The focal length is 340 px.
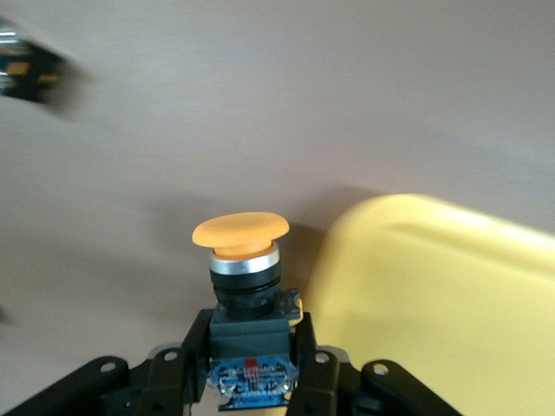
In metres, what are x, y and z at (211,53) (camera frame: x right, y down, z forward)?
(-0.037, -0.084, 0.179)

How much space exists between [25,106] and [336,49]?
0.559ft

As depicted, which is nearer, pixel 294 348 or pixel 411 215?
pixel 294 348

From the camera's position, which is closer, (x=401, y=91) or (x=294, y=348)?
(x=294, y=348)

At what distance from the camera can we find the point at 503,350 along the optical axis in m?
0.214

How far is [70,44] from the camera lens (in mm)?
175

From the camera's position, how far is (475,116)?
190mm

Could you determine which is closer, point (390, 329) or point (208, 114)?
point (208, 114)

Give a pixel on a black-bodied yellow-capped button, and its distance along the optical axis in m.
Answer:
(243, 260), 0.130 m

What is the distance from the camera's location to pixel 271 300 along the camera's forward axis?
5.48 inches

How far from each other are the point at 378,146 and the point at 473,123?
0.057 meters

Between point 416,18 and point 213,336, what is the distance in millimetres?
190

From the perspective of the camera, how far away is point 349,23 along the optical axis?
7.05 inches

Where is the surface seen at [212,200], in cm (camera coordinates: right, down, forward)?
(-3.9, -0.5, 19.2)

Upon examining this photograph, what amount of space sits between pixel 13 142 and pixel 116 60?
7.3 cm

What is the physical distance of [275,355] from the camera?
13.5 centimetres

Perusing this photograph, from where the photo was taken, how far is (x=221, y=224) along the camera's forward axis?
0.141 metres

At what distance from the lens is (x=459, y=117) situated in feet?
0.621
